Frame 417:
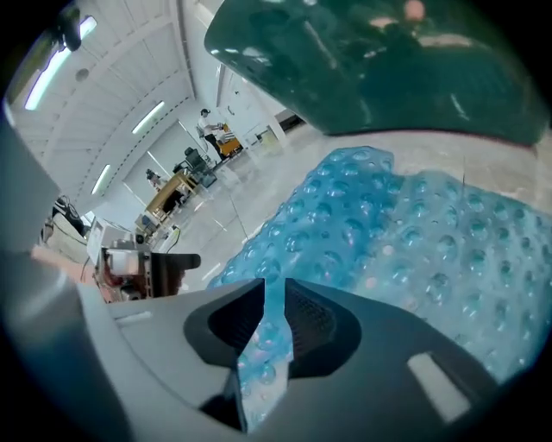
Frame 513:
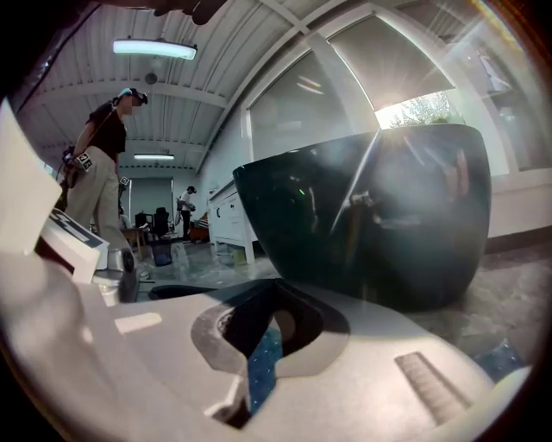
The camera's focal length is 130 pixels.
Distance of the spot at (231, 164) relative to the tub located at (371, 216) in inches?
97.8 in
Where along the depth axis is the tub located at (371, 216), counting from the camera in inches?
11.4 in
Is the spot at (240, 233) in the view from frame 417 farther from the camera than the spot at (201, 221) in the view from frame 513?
No
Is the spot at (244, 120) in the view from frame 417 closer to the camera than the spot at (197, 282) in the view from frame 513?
No
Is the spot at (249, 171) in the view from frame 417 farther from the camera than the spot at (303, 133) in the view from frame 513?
No
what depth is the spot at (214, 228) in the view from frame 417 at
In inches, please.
16.5 in
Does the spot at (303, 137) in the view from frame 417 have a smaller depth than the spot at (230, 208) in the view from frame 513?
Yes
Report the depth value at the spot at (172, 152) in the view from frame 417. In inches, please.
142.3 in
